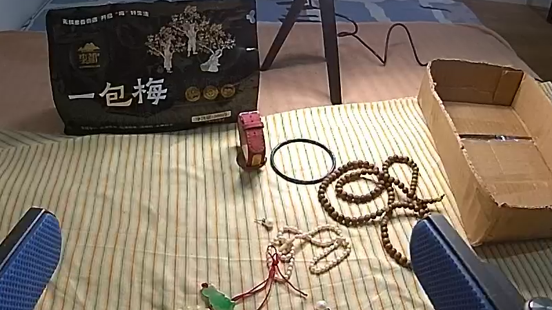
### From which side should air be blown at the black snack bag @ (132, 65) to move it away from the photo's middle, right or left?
Right.

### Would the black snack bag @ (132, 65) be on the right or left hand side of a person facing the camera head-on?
Right.

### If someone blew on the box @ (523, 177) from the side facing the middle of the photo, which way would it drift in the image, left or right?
Right.

